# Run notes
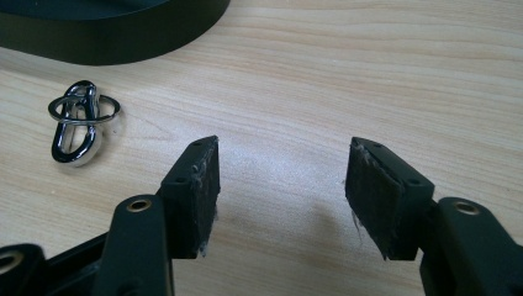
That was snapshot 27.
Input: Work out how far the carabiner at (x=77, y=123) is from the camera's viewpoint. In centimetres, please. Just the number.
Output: 12.3
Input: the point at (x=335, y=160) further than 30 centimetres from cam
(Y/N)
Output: N
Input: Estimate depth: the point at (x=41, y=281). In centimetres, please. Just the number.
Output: 5.5
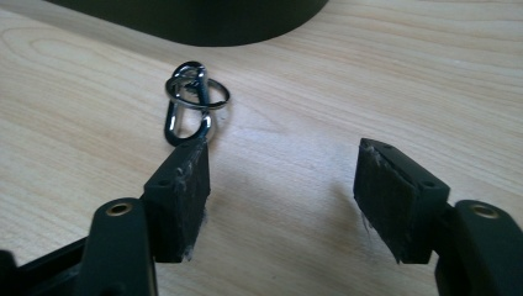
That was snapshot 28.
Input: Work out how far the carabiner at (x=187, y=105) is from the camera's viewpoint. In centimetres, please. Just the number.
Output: 11.8
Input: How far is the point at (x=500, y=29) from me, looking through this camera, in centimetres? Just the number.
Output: 15.4
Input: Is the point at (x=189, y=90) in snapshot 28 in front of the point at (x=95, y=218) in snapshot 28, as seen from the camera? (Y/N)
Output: N
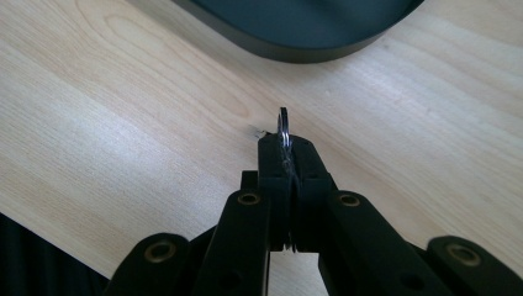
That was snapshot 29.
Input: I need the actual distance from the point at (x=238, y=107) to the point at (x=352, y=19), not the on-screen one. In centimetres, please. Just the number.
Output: 8.6
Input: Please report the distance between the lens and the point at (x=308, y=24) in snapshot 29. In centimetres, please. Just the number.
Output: 15.9
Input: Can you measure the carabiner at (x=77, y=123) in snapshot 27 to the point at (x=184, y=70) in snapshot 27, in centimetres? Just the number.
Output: 6.1
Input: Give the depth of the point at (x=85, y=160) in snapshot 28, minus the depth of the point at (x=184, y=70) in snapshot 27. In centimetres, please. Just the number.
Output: -3.5
